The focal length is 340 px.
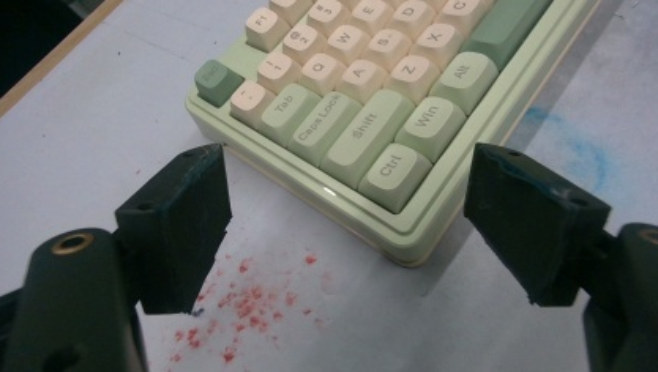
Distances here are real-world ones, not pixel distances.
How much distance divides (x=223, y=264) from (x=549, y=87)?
16.3cm

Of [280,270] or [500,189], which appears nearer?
[500,189]

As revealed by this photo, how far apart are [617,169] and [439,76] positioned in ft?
0.236

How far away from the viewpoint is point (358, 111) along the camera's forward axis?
0.140 meters

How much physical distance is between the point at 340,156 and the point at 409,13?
77 millimetres

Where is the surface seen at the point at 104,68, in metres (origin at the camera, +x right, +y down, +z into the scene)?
(-0.188, -0.099, 0.287)

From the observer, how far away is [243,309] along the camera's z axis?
145mm

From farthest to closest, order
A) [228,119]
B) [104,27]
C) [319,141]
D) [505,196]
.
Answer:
[104,27]
[228,119]
[319,141]
[505,196]

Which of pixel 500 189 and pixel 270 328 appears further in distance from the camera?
pixel 270 328

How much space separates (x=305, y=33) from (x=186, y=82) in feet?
0.380

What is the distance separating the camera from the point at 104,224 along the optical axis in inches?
7.78

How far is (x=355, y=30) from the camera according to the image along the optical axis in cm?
15.5

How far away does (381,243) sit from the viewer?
0.125m

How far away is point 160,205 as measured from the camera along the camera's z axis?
0.072 m

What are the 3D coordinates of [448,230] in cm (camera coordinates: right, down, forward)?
(4.6, 1.7, 13.2)

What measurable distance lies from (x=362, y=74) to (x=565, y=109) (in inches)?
3.30

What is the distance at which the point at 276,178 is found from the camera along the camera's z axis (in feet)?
0.529

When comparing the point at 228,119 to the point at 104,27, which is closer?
the point at 228,119

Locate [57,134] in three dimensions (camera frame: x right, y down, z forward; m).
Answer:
(-0.209, -0.040, 0.263)

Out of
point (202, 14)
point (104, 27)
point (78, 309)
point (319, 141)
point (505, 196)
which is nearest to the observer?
point (78, 309)

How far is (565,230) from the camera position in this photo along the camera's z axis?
0.071 metres

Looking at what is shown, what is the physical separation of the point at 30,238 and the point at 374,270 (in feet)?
0.721

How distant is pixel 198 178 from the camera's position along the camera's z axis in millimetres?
87
